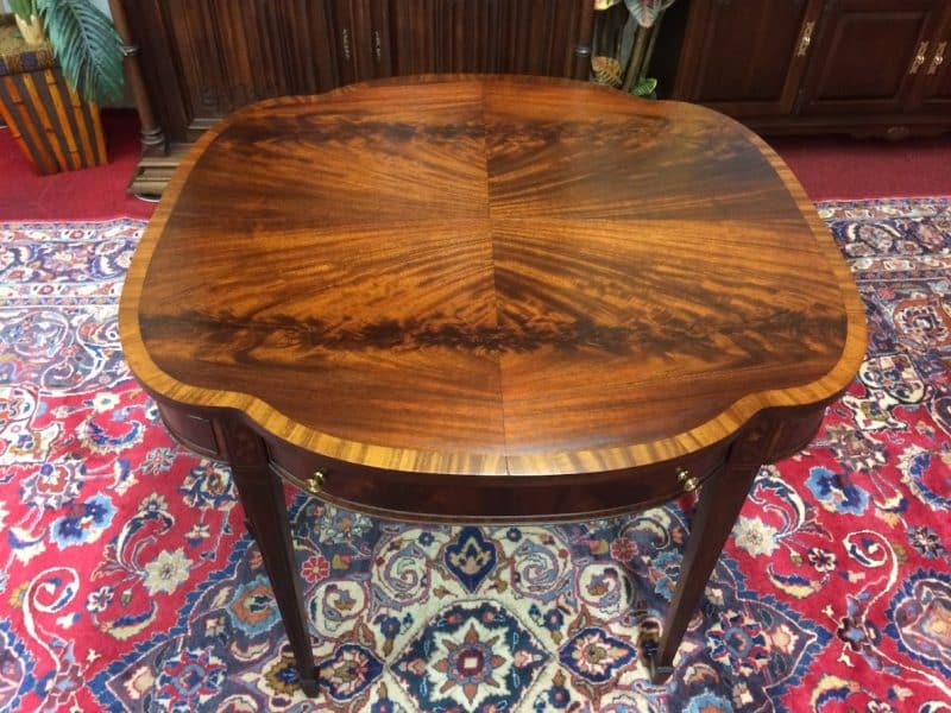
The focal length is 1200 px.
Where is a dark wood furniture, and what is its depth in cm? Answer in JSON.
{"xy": [489, 309], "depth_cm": 135.8}
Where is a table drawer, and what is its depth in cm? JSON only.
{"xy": [492, 488], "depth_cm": 124.1}
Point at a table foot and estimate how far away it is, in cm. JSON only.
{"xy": [272, 541], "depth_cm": 138.3}
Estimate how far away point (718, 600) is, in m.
1.692
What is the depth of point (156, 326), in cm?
131.4
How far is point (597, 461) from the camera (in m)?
1.196
